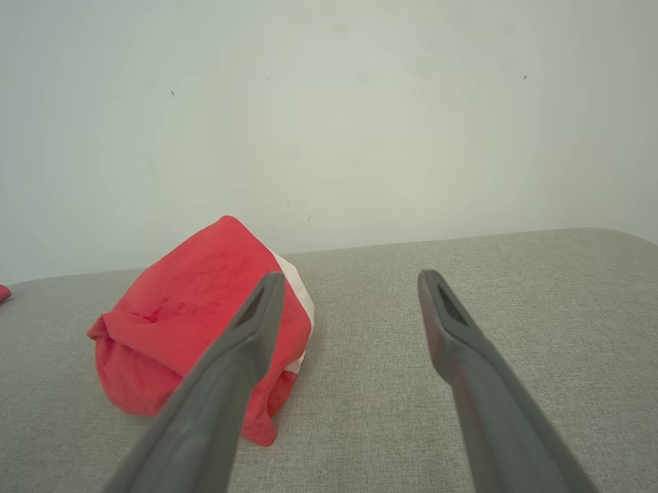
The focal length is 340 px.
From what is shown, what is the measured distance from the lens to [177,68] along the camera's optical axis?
55.7cm

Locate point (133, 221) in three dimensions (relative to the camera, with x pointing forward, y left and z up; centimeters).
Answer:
(68.0, 37.5, 4.8)

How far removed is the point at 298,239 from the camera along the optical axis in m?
0.651

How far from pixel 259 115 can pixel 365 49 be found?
200mm

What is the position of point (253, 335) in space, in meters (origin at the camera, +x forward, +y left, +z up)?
(0.087, 0.019, -0.022)

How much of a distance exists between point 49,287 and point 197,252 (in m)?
0.417

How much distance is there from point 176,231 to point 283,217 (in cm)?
21.4

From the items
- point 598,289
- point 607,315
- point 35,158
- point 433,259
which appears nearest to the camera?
point 607,315

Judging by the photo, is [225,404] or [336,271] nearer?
[225,404]

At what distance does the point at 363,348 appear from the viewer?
0.280 meters

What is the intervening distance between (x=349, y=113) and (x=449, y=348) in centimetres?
52.7

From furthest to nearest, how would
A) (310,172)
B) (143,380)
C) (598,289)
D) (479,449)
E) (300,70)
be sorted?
1. (310,172)
2. (300,70)
3. (598,289)
4. (143,380)
5. (479,449)

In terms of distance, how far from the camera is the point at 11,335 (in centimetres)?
39.6

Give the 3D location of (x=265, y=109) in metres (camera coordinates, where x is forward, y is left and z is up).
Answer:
(0.564, 0.103, 0.226)

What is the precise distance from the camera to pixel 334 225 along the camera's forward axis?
62.9 cm

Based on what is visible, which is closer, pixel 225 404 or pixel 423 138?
pixel 225 404

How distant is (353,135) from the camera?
0.560 meters

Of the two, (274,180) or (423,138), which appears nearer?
(423,138)

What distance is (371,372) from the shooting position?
257 millimetres

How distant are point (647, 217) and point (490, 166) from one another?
1.022 ft

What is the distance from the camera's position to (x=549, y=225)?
1.883ft

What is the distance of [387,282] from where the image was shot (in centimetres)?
36.7

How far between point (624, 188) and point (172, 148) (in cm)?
79.5
